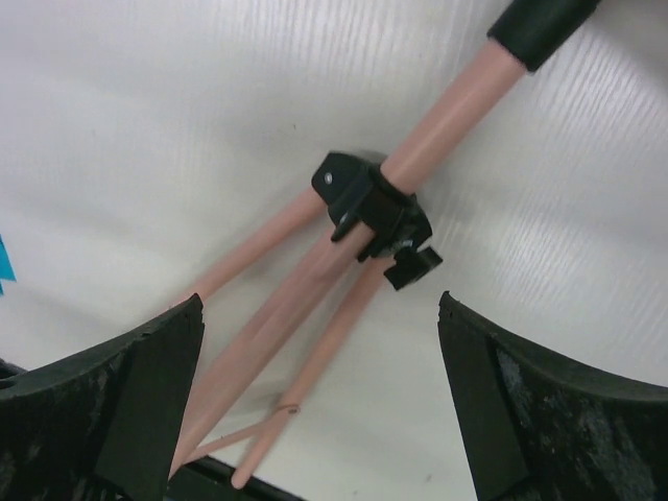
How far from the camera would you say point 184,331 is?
0.425 ft

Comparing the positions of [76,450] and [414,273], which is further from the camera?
[414,273]

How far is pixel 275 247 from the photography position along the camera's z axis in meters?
0.259

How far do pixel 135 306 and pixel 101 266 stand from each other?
0.039 m

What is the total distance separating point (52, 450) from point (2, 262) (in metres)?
0.363

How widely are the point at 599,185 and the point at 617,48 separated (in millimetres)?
59

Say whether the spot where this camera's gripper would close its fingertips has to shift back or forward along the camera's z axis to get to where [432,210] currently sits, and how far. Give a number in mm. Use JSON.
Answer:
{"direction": "forward", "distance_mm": 73}

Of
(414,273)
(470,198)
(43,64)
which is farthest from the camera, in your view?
(43,64)

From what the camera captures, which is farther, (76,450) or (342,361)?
(342,361)

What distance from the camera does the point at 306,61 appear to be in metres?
0.210

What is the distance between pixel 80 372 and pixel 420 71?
185mm

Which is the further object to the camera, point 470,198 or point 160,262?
point 160,262

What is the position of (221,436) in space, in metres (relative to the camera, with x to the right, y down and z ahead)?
(-0.098, 0.157, 0.348)

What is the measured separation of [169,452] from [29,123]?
0.890 feet

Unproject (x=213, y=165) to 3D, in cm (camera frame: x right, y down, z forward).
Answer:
(-7.5, -5.3, 24.9)

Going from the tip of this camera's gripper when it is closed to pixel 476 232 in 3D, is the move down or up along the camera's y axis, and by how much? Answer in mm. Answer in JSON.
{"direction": "up", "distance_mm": 31}

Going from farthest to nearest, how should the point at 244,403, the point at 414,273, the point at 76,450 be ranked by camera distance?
the point at 244,403 > the point at 414,273 > the point at 76,450

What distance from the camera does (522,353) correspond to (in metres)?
0.091

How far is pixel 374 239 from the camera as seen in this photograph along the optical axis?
7.33 inches

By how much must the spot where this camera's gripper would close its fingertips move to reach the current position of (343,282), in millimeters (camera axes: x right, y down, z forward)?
(10, -1, 104)

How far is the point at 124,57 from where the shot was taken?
0.239 m

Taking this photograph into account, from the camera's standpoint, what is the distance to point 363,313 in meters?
0.259

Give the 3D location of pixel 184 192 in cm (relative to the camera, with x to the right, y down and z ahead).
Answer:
(-9.8, -3.9, 26.3)

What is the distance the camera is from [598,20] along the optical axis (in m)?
0.170

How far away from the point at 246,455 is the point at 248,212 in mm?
221

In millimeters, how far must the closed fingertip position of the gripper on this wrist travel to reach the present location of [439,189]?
105

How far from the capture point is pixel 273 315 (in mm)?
210
